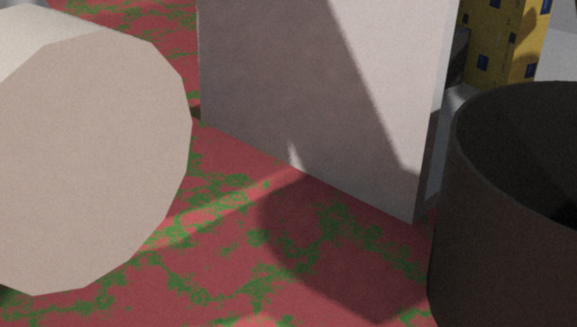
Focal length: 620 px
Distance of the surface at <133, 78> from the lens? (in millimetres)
240
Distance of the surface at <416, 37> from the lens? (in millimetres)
405
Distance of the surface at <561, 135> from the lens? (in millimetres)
438
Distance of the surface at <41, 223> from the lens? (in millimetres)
229
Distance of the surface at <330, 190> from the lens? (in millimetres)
504
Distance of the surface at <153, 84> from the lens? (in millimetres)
250
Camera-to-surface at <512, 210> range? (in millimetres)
290
